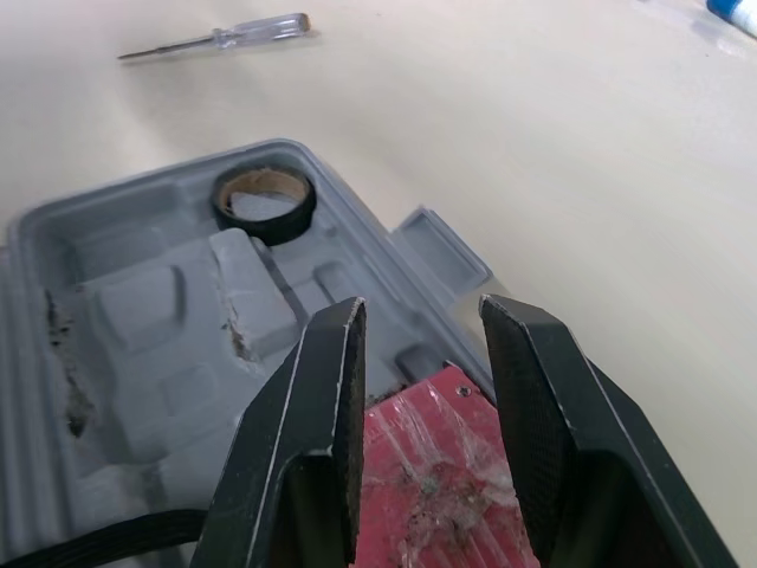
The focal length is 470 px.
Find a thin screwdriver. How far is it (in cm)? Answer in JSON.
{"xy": [256, 32], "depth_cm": 30.1}
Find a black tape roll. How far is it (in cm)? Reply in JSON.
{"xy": [279, 230], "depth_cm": 17.2}
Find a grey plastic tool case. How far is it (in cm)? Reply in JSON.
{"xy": [148, 318], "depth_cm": 15.1}
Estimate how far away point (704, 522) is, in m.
0.053
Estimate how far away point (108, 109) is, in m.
0.244
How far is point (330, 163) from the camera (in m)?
0.220
